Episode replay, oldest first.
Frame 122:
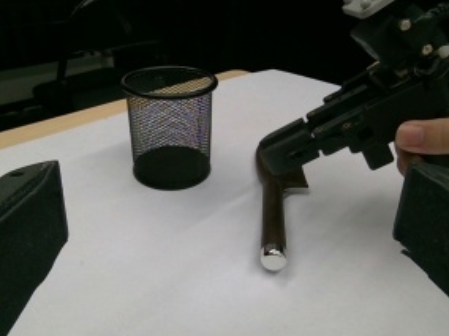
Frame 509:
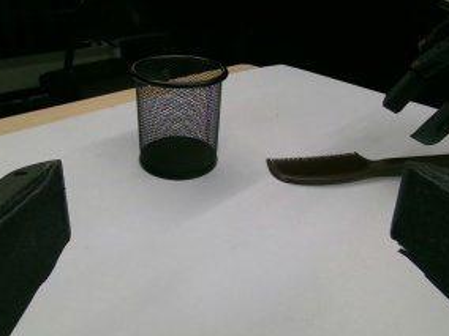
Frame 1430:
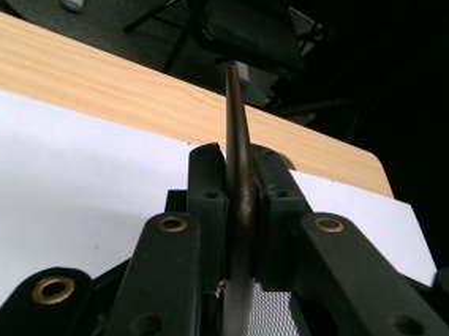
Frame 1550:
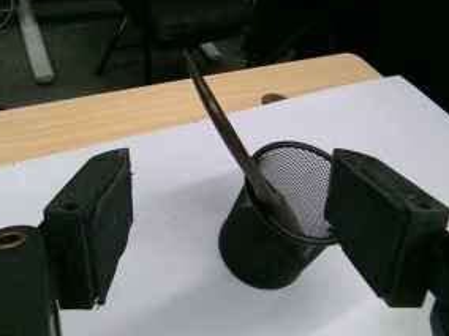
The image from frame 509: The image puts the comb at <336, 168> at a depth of 36.5 cm.
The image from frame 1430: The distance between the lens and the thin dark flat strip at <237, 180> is 8.9 cm.
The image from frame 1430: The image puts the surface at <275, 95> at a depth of 153.1 cm.
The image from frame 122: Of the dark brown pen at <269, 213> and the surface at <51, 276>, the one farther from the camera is the dark brown pen at <269, 213>.
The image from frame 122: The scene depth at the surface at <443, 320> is 22.8 cm.
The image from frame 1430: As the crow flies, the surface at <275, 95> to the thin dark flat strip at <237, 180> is 149.4 cm.
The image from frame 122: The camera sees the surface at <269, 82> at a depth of 64.4 cm.
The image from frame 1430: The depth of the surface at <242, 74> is 152.7 cm.
